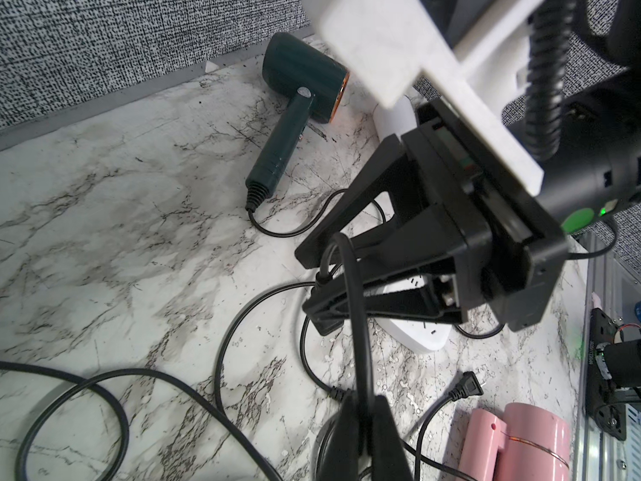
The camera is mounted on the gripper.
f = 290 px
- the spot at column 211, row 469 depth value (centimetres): 24
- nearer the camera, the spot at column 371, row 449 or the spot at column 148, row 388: spot at column 371, row 449
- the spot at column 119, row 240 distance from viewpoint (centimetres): 29
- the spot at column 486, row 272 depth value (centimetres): 10
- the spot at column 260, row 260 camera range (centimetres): 33
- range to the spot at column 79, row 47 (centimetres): 34
